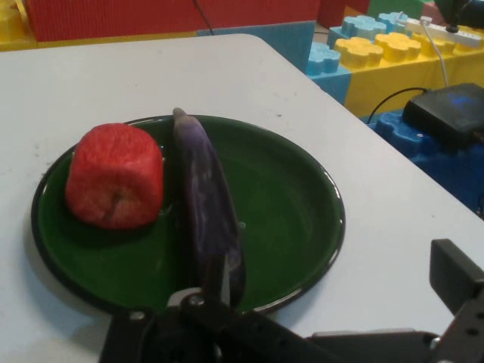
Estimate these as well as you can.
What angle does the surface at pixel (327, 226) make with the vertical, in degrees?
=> 42
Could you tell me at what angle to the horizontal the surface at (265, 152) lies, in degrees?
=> 48
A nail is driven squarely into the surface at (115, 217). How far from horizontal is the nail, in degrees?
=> 8
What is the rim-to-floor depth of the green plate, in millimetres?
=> 30
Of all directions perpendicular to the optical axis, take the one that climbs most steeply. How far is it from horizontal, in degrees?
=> 52
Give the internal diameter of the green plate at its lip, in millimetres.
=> 213
